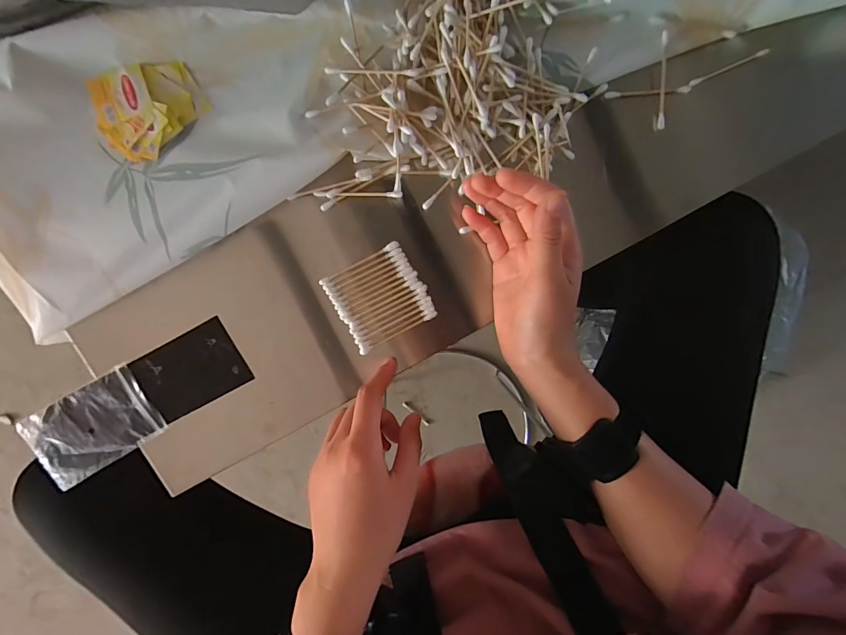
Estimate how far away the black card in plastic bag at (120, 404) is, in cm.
32.9
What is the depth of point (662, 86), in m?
0.313
